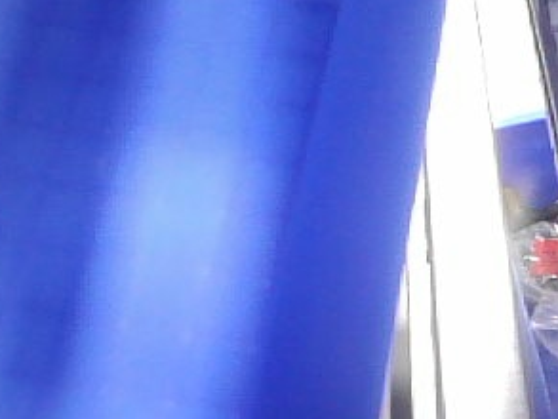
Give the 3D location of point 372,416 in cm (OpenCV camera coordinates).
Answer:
(1.1, 2.4, 11.0)

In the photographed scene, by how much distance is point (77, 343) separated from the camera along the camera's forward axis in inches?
11.44

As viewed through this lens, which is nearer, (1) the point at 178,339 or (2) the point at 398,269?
(2) the point at 398,269

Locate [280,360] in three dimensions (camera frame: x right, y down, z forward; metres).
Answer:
(0.000, 0.019, 0.118)

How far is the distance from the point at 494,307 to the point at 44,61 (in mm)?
253

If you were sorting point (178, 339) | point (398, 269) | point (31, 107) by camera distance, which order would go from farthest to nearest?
point (31, 107)
point (178, 339)
point (398, 269)

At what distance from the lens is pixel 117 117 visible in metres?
0.33

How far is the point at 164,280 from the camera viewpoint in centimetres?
30.1

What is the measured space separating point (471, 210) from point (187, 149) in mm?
235

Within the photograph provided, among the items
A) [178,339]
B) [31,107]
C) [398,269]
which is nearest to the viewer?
[398,269]

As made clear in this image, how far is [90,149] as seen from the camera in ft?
1.05

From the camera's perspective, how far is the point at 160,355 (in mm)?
289

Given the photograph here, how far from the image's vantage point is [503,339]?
17.90 inches

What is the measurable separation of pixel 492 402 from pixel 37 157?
24.2 cm

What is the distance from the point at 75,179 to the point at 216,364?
82mm

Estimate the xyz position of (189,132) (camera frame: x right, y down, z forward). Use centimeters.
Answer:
(-3.1, -2.7, 32.3)

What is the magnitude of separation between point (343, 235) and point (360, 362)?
0.86 inches

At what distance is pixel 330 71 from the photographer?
15.6cm

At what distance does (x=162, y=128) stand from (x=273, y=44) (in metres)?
0.05

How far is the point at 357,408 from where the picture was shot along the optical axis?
0.11 meters

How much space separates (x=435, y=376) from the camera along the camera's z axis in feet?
1.46

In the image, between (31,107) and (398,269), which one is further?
(31,107)
